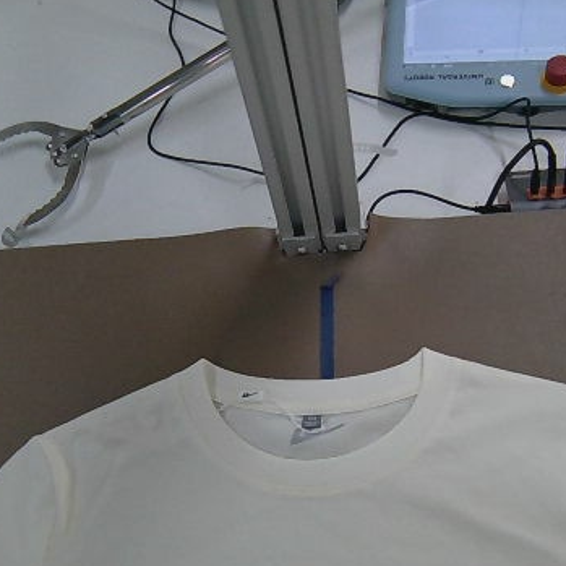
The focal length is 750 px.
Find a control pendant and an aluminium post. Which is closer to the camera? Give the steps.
Control pendant: at (527, 41), depth: about 77.2 cm
Aluminium post: at (294, 122), depth: about 47.6 cm
Comparison: 47.6 < 77.2
Closer: aluminium post
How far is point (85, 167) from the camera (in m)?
0.797
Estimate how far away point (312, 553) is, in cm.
49.6
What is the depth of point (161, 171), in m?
0.787
